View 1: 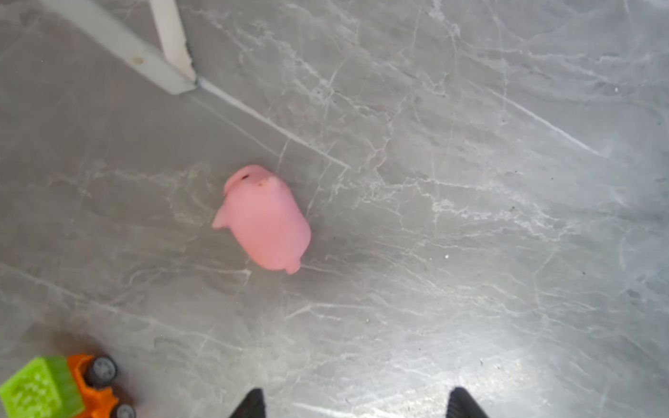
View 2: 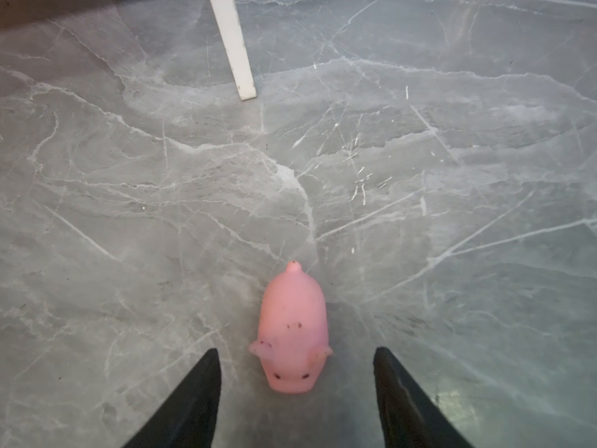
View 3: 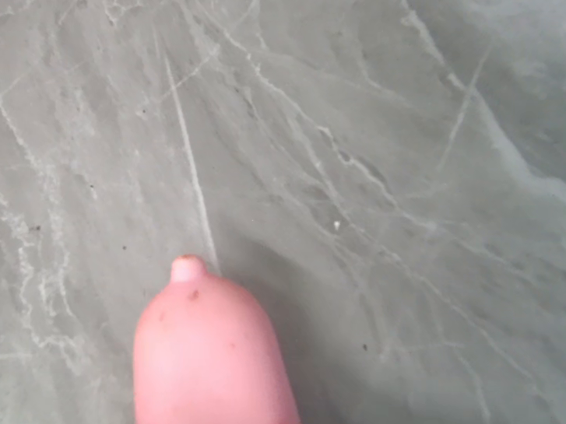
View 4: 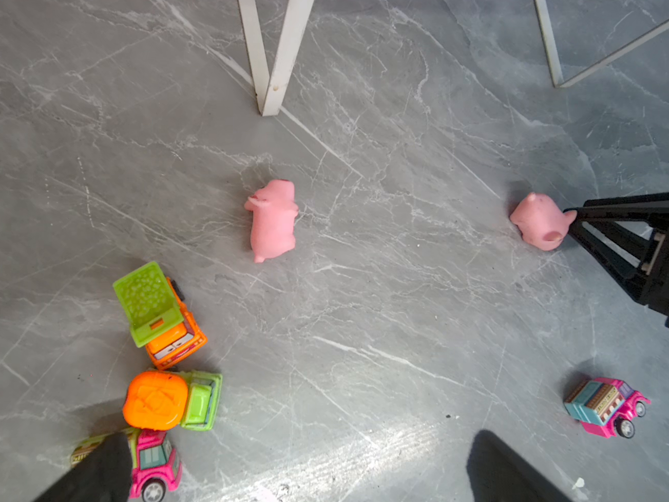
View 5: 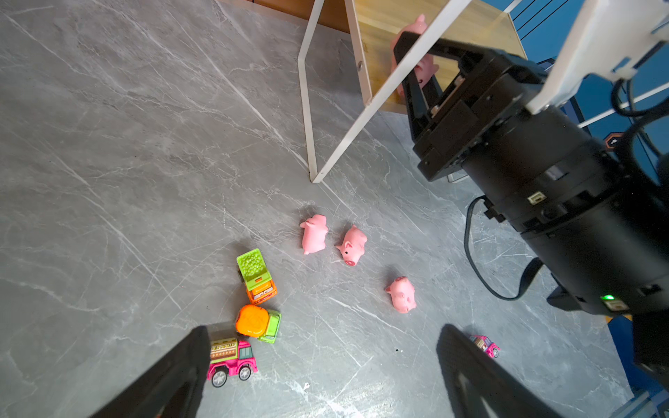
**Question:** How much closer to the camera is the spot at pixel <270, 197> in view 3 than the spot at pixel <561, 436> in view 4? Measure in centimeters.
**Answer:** 16.5 cm

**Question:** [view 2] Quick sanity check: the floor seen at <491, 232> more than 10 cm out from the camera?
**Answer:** yes

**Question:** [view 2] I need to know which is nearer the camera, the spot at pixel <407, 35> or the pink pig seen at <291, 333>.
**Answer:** the pink pig seen at <291, 333>

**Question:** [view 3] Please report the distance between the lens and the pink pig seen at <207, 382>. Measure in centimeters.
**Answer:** approx. 9.3 cm

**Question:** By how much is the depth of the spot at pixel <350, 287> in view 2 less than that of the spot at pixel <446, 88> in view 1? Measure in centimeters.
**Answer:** 2.5 cm

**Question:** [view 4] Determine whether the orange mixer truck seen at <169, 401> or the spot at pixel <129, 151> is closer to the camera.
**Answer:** the orange mixer truck seen at <169, 401>

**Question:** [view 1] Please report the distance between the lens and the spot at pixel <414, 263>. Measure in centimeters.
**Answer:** approx. 15.8 cm

